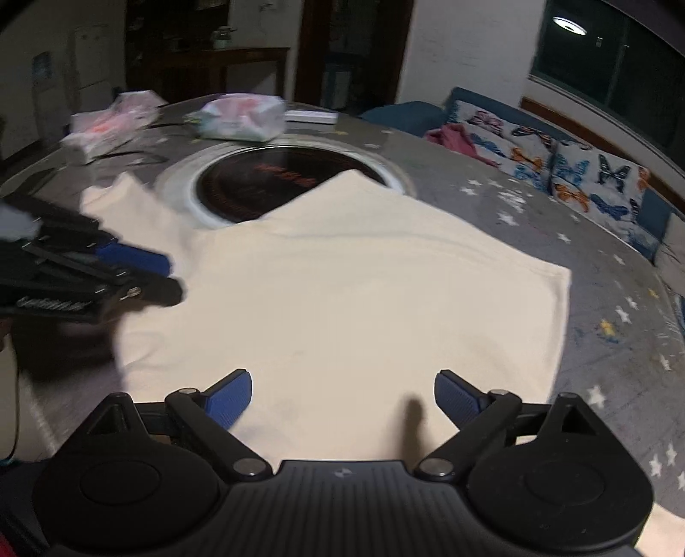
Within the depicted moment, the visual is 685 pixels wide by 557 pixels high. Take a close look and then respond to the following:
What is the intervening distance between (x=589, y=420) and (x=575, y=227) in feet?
1.590

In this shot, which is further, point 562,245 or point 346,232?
point 562,245

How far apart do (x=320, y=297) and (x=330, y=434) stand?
0.097 m

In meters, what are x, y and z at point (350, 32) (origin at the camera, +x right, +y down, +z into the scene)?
(0.095, -3.166, 2.852)

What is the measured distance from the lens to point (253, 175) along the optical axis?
36.4 cm

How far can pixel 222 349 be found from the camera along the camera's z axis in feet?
0.585

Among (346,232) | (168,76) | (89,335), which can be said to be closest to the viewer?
(89,335)

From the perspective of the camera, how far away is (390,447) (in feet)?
0.495

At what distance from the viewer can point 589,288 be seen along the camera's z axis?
29.2cm

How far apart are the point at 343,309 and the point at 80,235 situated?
19.1 cm

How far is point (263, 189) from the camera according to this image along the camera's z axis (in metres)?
0.339

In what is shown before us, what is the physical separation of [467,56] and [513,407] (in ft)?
6.918

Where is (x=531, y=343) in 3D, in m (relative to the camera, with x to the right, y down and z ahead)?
(0.143, 0.035, 0.210)

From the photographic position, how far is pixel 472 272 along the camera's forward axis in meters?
0.260

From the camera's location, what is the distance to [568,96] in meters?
1.475

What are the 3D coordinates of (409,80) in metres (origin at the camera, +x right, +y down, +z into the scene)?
(0.435, -1.395, 1.681)

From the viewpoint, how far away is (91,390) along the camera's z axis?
0.481 ft

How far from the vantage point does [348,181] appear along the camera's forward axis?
0.350 meters

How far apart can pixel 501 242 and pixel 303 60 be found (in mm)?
2430

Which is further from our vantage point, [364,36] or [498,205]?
[364,36]

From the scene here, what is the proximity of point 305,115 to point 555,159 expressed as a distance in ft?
4.964

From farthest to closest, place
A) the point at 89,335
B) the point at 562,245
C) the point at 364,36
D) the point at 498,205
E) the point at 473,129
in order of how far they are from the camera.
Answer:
the point at 364,36 > the point at 473,129 > the point at 498,205 > the point at 562,245 > the point at 89,335

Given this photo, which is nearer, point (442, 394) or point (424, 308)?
point (442, 394)
